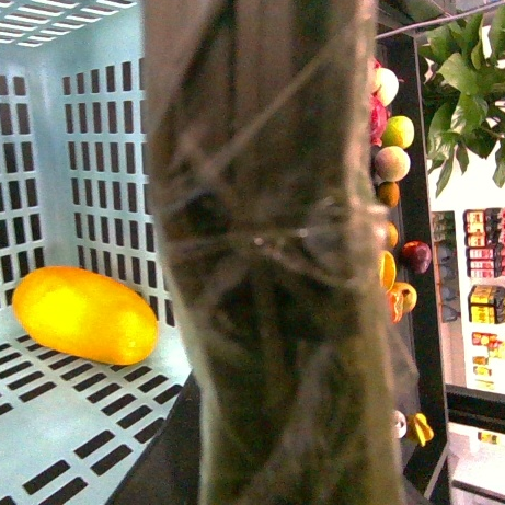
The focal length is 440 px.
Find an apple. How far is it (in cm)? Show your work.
Position in the image: (414, 252)
Edges: (416, 241), (416, 272)
Apparent size = 272 - 241 = 31 px
Real size ≈ 7.7 cm
Distance from the camera = focal length · real size / apparent size = 440 · 7.7 / 31 = 109.3 cm
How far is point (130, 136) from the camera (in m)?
0.304
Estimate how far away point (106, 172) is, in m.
0.329
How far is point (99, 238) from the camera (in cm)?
35.2
